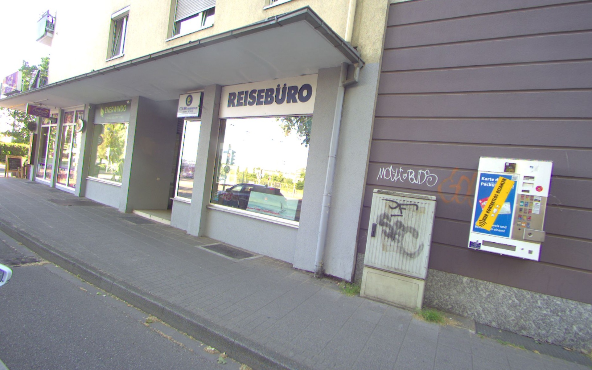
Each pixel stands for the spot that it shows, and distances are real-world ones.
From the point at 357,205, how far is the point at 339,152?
0.82 metres

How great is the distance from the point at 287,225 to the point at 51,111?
13.8 m

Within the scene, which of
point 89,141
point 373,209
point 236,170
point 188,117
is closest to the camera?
point 373,209

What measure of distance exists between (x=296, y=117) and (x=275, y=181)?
489cm

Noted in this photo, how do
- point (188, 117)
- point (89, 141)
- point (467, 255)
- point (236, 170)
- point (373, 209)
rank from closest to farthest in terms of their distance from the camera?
point (467, 255) < point (373, 209) < point (236, 170) < point (188, 117) < point (89, 141)

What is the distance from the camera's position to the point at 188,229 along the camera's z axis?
667 cm

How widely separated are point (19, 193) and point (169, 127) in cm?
564

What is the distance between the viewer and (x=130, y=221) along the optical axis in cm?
757

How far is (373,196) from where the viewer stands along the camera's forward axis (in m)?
4.29

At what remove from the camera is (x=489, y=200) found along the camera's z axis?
11.3 feet

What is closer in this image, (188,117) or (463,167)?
(463,167)

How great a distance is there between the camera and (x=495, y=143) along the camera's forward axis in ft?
12.0

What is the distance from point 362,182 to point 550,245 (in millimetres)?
2213

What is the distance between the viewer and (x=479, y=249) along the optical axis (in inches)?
135

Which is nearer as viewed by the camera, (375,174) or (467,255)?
(467,255)

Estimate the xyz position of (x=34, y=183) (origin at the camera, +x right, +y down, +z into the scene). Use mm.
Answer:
(-11828, -438, 13675)

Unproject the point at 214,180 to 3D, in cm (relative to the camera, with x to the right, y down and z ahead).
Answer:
(-180, -27, 662)

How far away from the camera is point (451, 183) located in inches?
152

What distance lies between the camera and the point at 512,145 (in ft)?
11.7

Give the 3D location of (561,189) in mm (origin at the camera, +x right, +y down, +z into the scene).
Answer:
(2904, -43, 3351)

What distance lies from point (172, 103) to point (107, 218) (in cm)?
371

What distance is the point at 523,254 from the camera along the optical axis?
325cm

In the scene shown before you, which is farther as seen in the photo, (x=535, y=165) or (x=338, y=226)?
(x=338, y=226)
